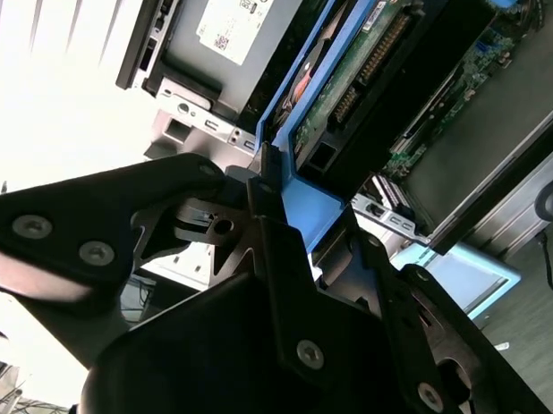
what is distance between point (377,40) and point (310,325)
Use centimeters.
A straight line from point (377,40) to point (310,325) would be 9.3 cm long.
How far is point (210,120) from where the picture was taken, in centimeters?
The z-distance from the camera to point (210,120) is 30.2 cm.
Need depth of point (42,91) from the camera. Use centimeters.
Measured from the camera, point (42,91) is 45.4 cm away.
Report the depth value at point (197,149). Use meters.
In this image, the depth of point (197,149) is roughly 0.492 m.
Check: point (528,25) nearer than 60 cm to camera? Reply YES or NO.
YES.
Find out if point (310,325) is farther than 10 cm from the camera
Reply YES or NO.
NO.
